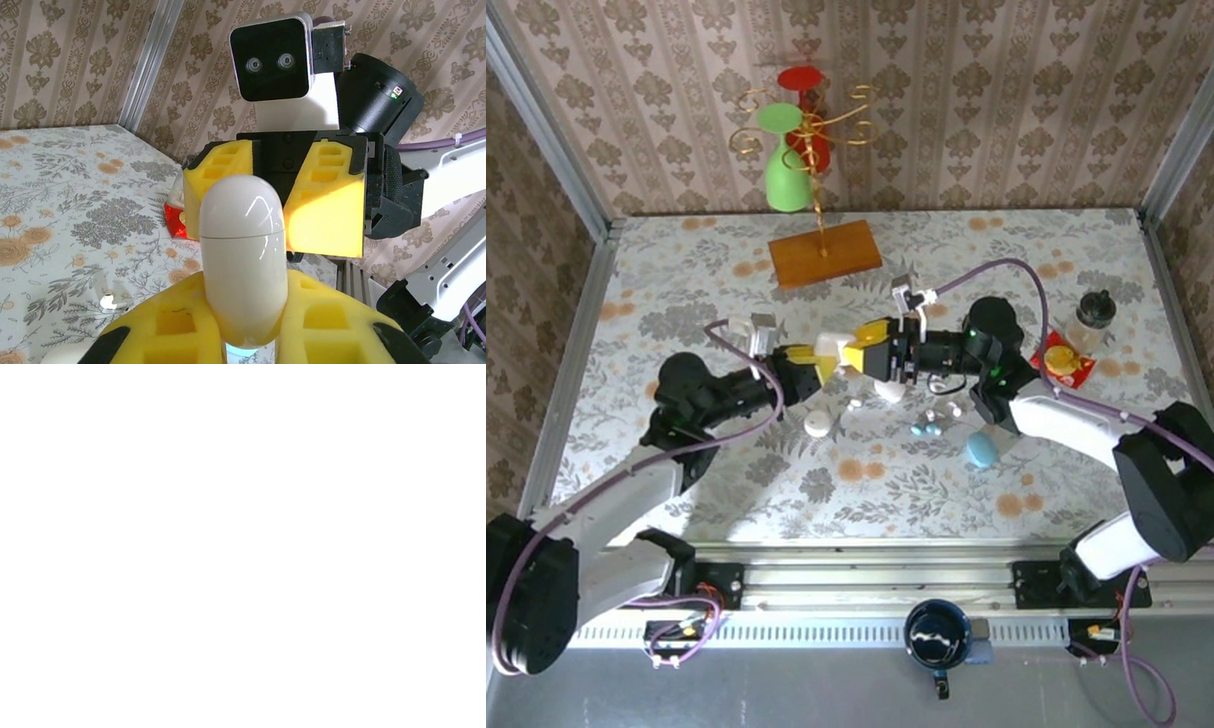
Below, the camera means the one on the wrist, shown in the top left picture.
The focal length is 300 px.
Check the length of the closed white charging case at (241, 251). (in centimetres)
3.9 centimetres

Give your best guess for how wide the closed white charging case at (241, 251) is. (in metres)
0.019 metres

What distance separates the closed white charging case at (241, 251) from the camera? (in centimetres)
6.5 centimetres

